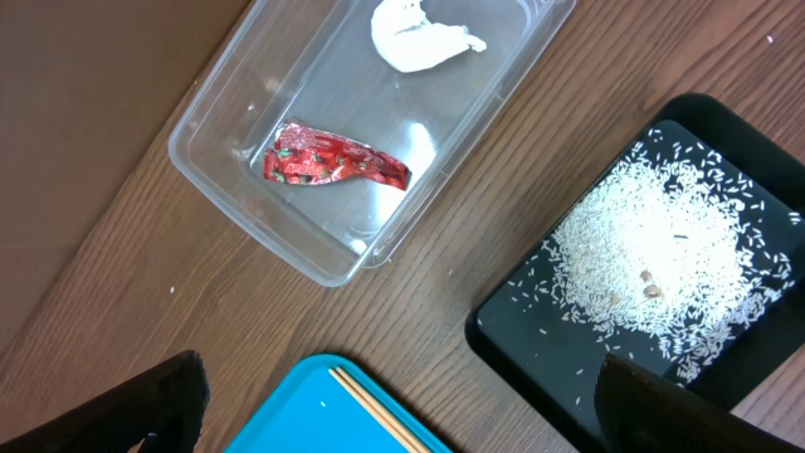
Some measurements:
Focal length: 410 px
Operator: How far left or right of the fingertips is the wooden chopstick @ (x=386, y=420)? Tell me briefly.
Robot: Around 1.3 centimeters left.
Operator: How far left or right of the fingertips is the red wrapper? Tell me briefly.
Robot: Around 7.9 centimeters left.
Operator: How far left or right of the fingertips is the black tray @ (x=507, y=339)? Tell me briefly.
Robot: Around 9.7 centimeters right.
Operator: Should the gripper go up or down in the onboard camera view so it's aimed squarely at the wooden chopstick @ (x=386, y=420)? Answer in a sentence.
Robot: Go down.
Operator: What's the range from the camera to the wooden chopstick @ (x=386, y=420)? Tell me briefly.
Robot: About 38.3 centimeters.
Operator: Tell me how far into the scene the red wrapper sits, measured from the camera. Tell me briefly.
Robot: Roughly 37.6 centimeters from the viewpoint.
